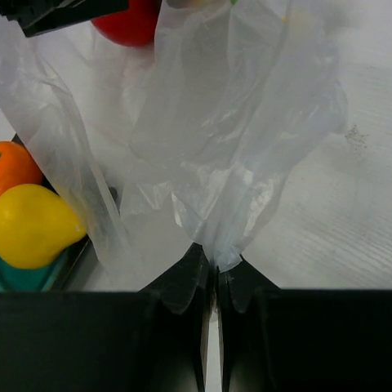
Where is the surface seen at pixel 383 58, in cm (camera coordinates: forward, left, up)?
(22.9, -14.0, 10.3)

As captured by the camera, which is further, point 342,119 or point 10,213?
point 10,213

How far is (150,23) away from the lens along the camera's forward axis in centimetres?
32.6

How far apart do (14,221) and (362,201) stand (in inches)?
10.65

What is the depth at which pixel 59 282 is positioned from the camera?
0.302m

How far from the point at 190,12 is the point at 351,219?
0.801 ft

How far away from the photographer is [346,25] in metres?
0.251

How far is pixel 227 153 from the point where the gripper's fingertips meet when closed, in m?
0.126

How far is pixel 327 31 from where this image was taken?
0.845ft

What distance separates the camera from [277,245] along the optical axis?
0.229 metres

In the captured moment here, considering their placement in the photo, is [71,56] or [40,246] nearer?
[40,246]

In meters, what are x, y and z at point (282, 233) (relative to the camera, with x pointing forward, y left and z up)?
(0.230, -0.062, -0.027)

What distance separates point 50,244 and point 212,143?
0.538ft

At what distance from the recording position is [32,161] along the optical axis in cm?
35.1

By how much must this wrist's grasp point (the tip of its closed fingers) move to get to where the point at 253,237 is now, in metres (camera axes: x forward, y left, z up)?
(0.089, -0.035, -0.010)

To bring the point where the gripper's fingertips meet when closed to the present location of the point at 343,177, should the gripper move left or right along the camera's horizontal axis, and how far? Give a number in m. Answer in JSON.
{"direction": "right", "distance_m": 0.096}

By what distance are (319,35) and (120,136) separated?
0.208 m

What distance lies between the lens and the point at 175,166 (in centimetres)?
28.1

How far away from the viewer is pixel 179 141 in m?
0.290

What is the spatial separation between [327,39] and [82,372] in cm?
29.3

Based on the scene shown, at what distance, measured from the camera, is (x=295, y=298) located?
3.2 cm

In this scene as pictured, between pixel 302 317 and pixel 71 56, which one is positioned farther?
pixel 71 56

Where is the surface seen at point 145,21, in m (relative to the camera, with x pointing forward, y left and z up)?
(0.323, 0.050, 0.175)

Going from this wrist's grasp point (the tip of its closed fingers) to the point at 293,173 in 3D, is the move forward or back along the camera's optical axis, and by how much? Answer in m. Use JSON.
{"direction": "forward", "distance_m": 0.091}

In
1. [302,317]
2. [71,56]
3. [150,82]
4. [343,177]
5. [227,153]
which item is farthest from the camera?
[71,56]

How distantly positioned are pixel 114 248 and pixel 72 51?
0.286 metres

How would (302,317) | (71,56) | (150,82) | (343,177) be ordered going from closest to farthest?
(302,317)
(343,177)
(150,82)
(71,56)
